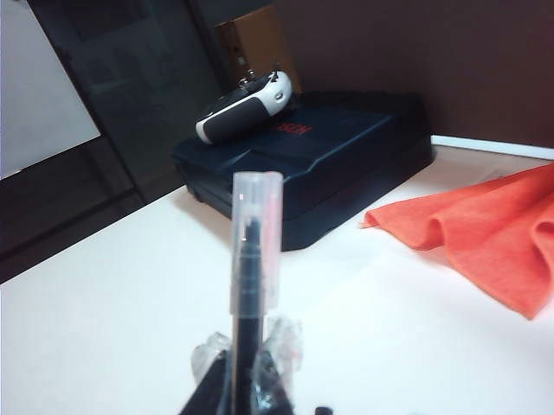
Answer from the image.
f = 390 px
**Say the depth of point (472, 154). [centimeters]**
51.7 cm

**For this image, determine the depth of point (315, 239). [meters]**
0.461 m

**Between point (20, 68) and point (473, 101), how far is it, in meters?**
2.129 m

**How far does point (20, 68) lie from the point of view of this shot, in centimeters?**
189.5 cm

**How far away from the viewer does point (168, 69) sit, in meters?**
2.744 m

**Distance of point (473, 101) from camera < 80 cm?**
yes

